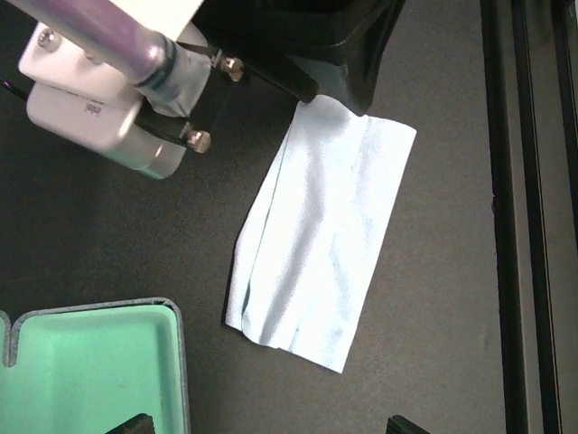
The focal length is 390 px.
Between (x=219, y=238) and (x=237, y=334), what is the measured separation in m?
0.05

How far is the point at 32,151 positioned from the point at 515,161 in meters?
0.26

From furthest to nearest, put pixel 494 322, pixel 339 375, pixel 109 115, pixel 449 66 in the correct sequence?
pixel 449 66, pixel 494 322, pixel 339 375, pixel 109 115

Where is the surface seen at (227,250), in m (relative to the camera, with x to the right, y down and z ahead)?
(-0.030, 0.016, 0.190)

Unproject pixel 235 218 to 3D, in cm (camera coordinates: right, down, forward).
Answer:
(-2.7, 0.1, 19.5)

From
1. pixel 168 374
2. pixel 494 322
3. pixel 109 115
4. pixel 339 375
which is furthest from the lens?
pixel 494 322

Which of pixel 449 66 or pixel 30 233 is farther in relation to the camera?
pixel 449 66

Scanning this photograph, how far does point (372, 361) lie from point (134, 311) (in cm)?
11.3

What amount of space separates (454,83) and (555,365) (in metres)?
0.17

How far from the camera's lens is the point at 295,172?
0.674 feet

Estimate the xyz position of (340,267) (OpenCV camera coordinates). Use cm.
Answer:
(2.5, 2.5, 19.7)

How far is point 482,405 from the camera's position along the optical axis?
0.20 meters

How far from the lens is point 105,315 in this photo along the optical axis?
0.516 ft

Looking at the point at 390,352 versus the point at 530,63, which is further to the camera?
the point at 530,63

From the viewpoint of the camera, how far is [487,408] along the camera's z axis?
19.5cm

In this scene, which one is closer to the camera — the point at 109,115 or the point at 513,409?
the point at 109,115

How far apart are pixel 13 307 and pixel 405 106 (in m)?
0.22

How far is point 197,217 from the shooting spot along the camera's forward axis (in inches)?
7.55

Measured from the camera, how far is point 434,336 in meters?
0.20

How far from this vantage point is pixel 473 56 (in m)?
0.25

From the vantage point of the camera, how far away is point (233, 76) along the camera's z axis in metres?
0.10

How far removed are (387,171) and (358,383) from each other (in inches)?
4.31

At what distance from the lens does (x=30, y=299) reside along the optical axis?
0.17 m
